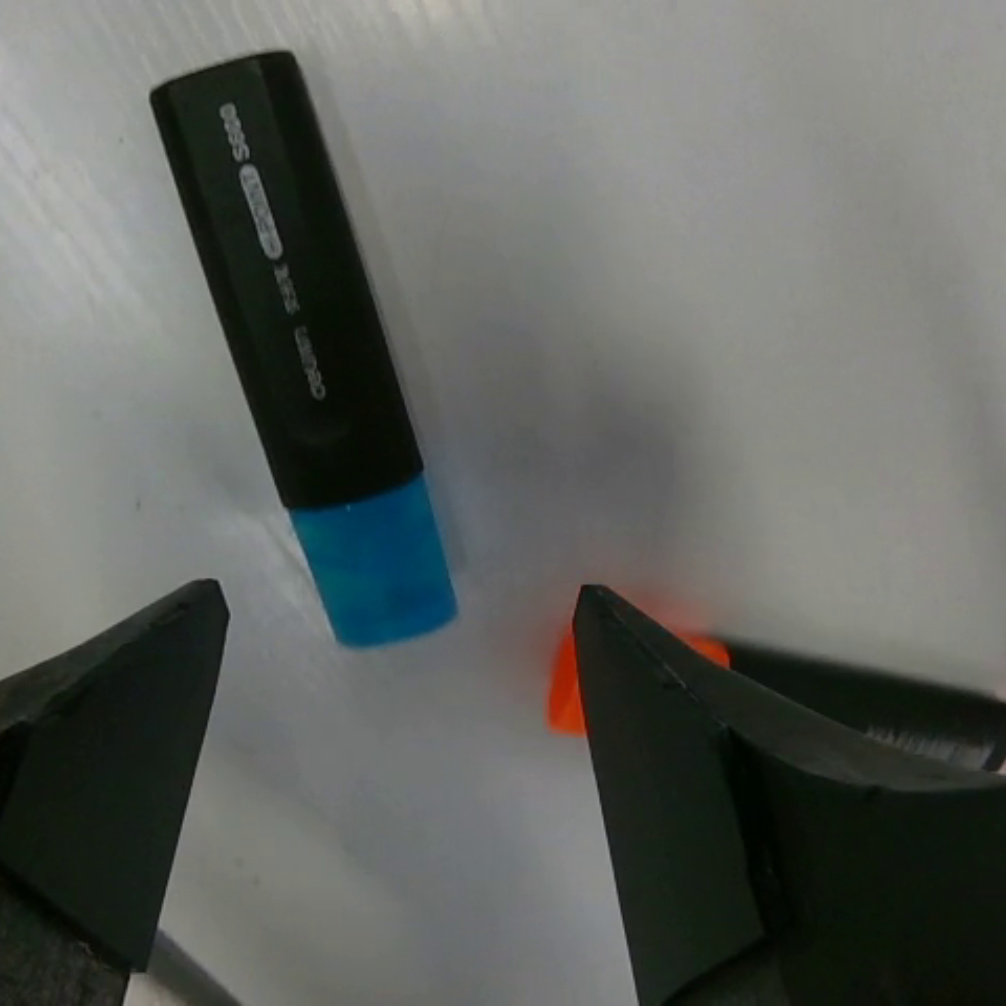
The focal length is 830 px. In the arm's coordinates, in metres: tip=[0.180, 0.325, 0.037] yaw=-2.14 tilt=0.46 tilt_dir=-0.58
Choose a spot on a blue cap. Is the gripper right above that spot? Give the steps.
Blue cap: pixel (374, 550)
Spot straight below the gripper: (396, 579)
Offset right in the image ≈ -0.004 m
Offset up in the image ≈ 0.007 m
Image right, in the arm's axes = (cos(yaw), sin(yaw)) = (cos(-2.14), sin(-2.14)) = (-0.539, -0.842)
Image up, in the arm's axes = (-sin(yaw), cos(yaw)) = (0.842, -0.539)
Move = offset right × image right + offset up × image up = -0.004 × (-0.539, -0.842) + 0.007 × (0.842, -0.539) = (0.008, 0.000) m
Target = tip + move = (0.180, 0.325) + (0.008, 0.000) = (0.188, 0.325) m
Distance to move = √(0.008² + 0.000²) = 0.008 m
Lined up (within 0.02 m)? 0.008 < 0.02, so yes
